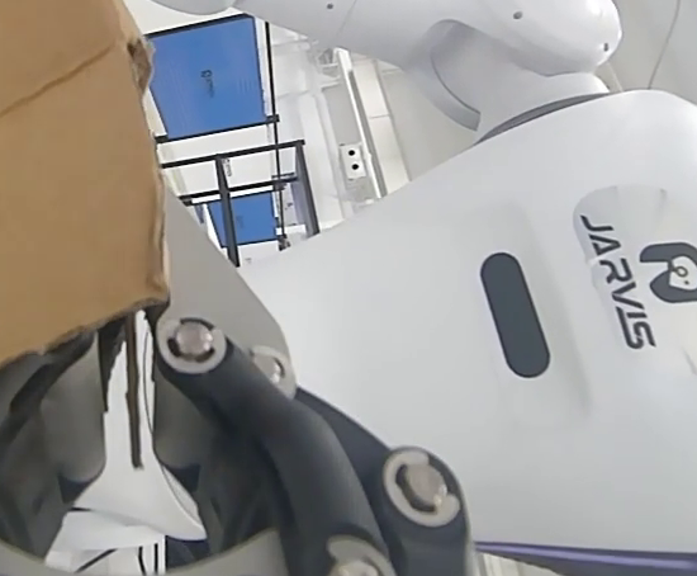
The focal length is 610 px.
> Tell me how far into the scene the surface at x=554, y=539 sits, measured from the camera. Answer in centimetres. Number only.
40
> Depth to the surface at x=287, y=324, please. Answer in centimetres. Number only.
46
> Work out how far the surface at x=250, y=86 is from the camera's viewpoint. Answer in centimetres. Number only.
403
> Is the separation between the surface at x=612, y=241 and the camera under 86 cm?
yes
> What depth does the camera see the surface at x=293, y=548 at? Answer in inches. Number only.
3
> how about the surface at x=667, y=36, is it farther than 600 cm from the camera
no
